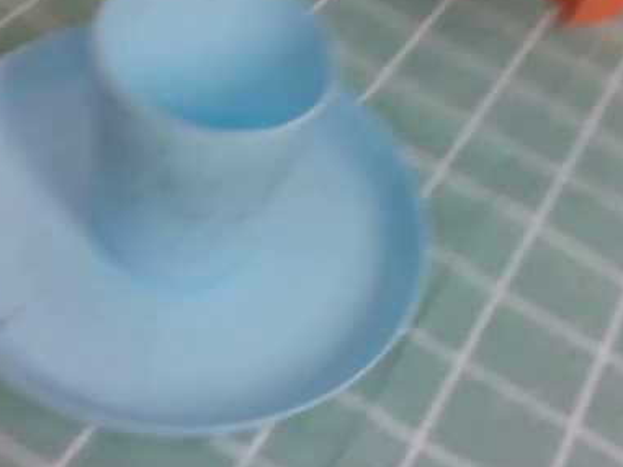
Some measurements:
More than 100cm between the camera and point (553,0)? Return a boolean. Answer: False
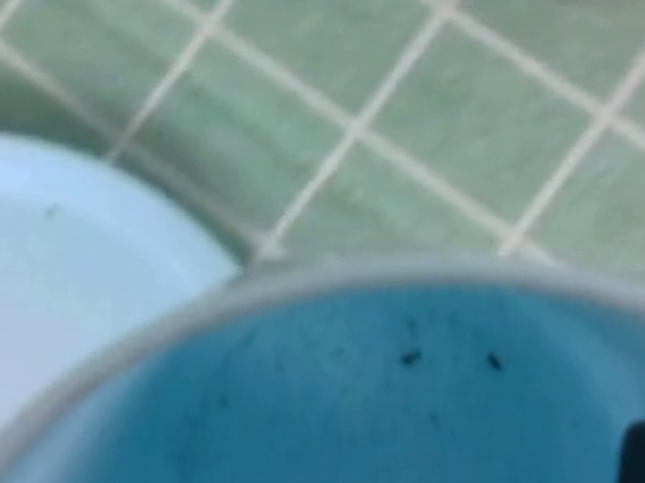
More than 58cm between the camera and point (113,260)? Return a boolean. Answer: False
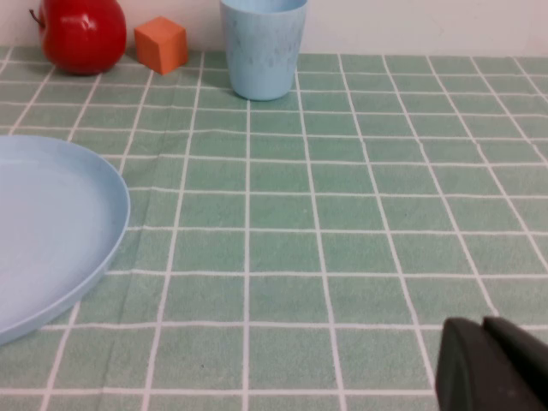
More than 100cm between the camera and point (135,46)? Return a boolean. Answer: False
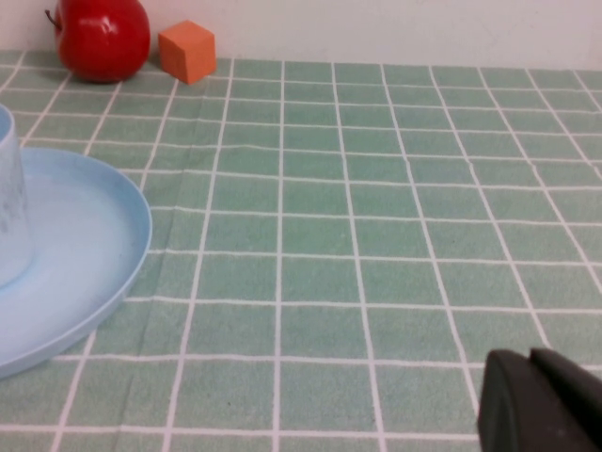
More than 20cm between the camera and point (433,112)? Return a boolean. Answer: True
